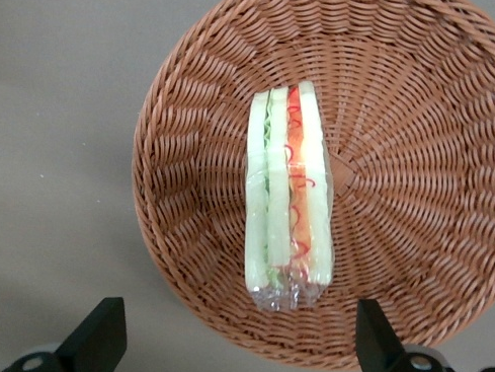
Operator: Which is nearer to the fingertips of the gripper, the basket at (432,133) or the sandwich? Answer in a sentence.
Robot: If you compare the basket and the sandwich, the one nearest the gripper jaws is the sandwich.
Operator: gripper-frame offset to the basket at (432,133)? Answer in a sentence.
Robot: Using the gripper's own axes, the move from the fingertips to the basket at (432,133) is 5.5 inches right, 2.5 inches up and 6.2 inches forward.
